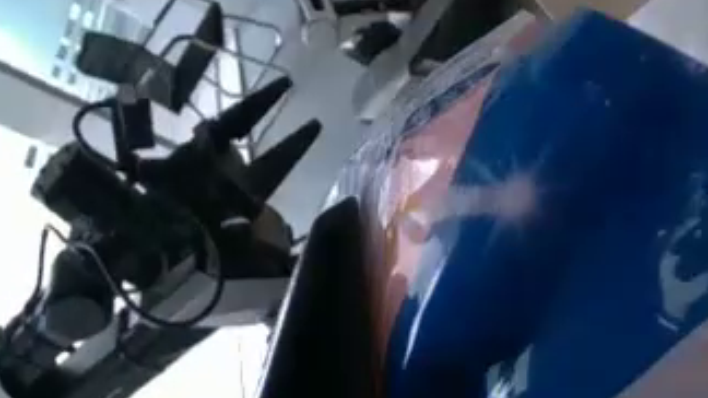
Q1. What's farther from the viewpoint: the spot at [7, 353] or the spot at [269, 25]?
[A] the spot at [269, 25]
[B] the spot at [7, 353]
A1. A

Q2. the depth at the spot at [105, 270]?
[A] 28.7 centimetres
[B] 57.4 centimetres
[C] 20.3 centimetres
[D] 40.6 centimetres
A2. B

Q3. I'd like to know which is nearer the camera: the spot at [121, 390] or the spot at [180, 77].
[A] the spot at [180, 77]
[B] the spot at [121, 390]
A3. B

Q4. What distance separates the spot at [189, 167] from the camera?
[A] 126.8 centimetres
[B] 261.4 centimetres
[C] 538.8 centimetres
[D] 61.5 centimetres
A4. D

Q5. How far is the spot at [202, 204] from where the picture was taken?
[A] 62.6 centimetres
[B] 135.3 centimetres
A5. A

